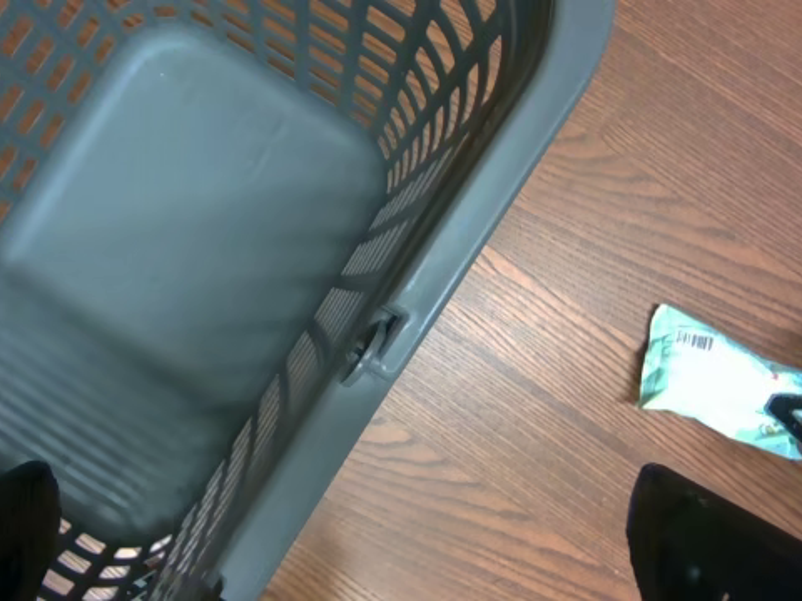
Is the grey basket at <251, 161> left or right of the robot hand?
left
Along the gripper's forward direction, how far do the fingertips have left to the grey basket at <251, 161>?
13.9 in
